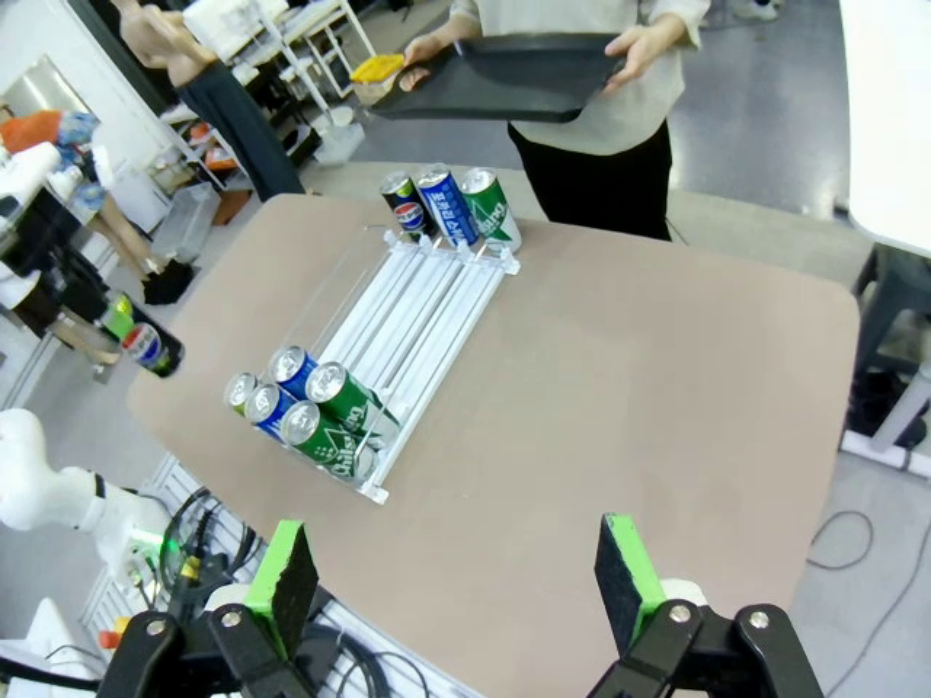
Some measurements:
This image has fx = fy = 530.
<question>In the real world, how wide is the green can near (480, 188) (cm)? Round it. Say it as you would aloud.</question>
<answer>Five centimetres.</answer>
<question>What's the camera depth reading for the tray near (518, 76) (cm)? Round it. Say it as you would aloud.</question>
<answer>Sixty-nine centimetres.</answer>
